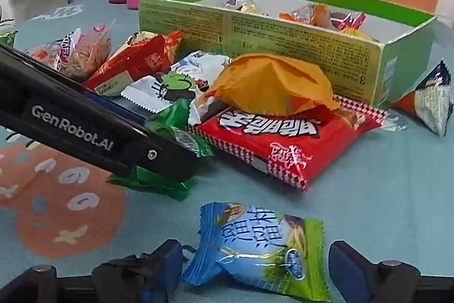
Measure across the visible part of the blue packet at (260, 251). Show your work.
True size ≈ 3.3 cm
Edges: (256, 287), (266, 209)
Apparent size = √((266 − 256)² + (287 − 209)²) = 79 px
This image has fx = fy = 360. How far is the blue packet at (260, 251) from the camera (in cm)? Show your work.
Depth = focal length × true size / apparent size = 360 × 3.3 / 79 = 15.0 cm
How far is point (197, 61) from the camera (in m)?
0.276
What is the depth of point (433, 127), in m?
0.263
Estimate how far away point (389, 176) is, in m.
0.219
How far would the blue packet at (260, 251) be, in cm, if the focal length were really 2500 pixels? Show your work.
Depth = focal length × true size / apparent size = 2500 × 3.3 / 79 = 104.4 cm
